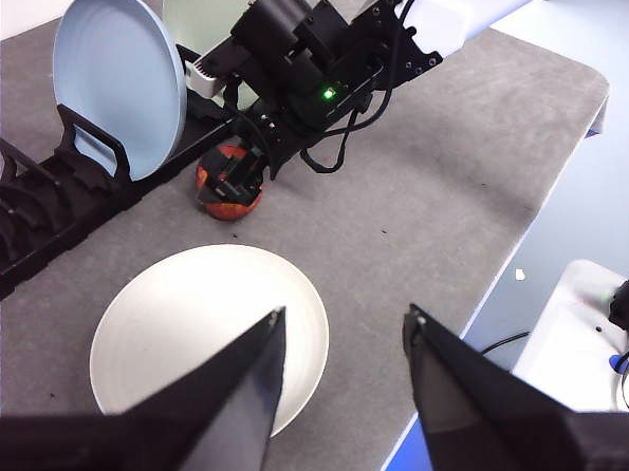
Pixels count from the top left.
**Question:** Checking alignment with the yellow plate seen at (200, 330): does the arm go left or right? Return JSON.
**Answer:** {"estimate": "left"}

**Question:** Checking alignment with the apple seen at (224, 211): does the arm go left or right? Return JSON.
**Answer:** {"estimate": "left"}

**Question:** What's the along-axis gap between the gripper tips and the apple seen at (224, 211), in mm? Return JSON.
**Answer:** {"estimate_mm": 386}

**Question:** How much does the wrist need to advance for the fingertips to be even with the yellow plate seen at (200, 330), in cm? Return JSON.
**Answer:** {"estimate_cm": 28.1}

